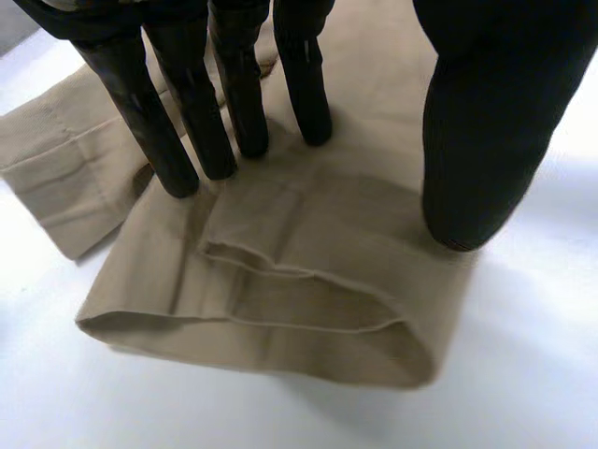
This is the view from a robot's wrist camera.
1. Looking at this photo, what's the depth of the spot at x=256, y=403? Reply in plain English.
In this image, the depth of the spot at x=256, y=403 is roughly 218 mm.
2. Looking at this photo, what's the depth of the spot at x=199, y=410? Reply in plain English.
In this image, the depth of the spot at x=199, y=410 is roughly 221 mm.
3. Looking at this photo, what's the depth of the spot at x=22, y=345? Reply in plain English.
In this image, the depth of the spot at x=22, y=345 is roughly 263 mm.
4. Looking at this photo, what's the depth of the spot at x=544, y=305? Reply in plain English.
In this image, the depth of the spot at x=544, y=305 is roughly 221 mm.
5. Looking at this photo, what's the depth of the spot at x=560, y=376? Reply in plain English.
In this image, the depth of the spot at x=560, y=376 is roughly 202 mm.
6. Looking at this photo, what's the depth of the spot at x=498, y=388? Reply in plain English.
In this image, the depth of the spot at x=498, y=388 is roughly 203 mm.
